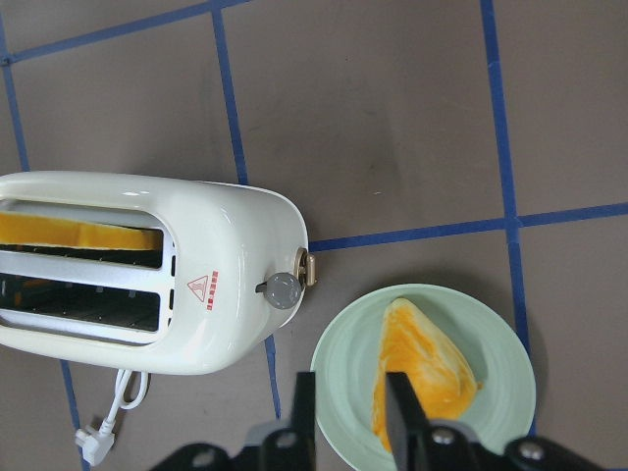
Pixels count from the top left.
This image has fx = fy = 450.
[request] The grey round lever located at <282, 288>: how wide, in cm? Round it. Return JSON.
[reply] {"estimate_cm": 2}
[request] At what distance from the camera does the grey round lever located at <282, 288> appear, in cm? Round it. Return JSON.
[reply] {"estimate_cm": 29}
